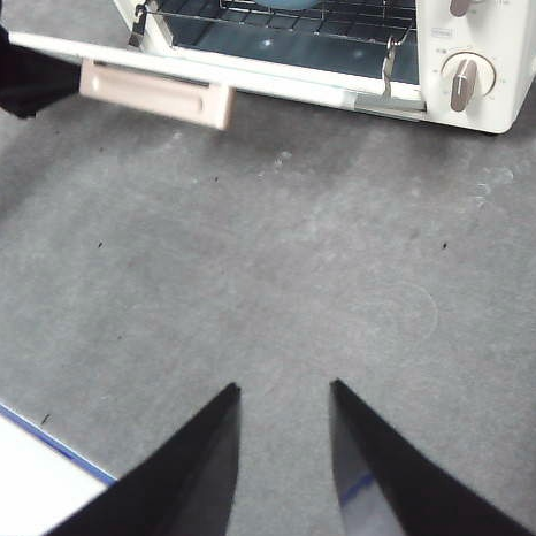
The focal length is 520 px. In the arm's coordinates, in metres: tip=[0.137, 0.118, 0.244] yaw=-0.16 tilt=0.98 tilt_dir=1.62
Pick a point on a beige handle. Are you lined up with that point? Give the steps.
Beige handle: pixel (200, 104)
Going straight down, the gripper lands at: (398, 528)
Offset right in the image ≈ -0.101 m
Offset up in the image ≈ 0.276 m
Image right, in the arm's axes = (cos(yaw), sin(yaw)) = (cos(-0.16), sin(-0.16)) = (0.987, -0.159)
Image up, in the arm's axes = (-sin(yaw), cos(yaw)) = (0.159, 0.987)
Move = offset right × image right + offset up × image up = -0.101 × (0.987, -0.159) + 0.276 × (0.159, 0.987) = (-0.056, 0.288) m
New position = tip + move = (0.137, 0.118) + (-0.056, 0.288) = (0.081, 0.406) m
Length of the move = √((-0.056)² + 0.288²) = 0.293 m
Lined up (within 0.02 m)? 0.293 ≥ 0.02, so no
